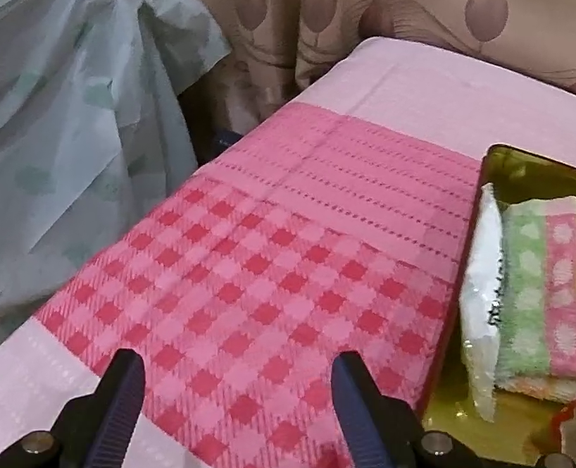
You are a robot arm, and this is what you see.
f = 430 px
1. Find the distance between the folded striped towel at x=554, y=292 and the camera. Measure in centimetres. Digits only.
20.1
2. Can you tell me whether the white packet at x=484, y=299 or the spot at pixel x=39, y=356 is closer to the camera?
white packet at x=484, y=299
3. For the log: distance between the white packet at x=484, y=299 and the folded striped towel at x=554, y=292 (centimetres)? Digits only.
6.3
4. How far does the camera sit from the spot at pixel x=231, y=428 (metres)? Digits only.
0.194
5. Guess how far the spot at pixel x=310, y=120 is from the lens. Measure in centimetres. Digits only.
37.9
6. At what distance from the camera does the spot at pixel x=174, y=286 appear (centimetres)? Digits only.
25.6
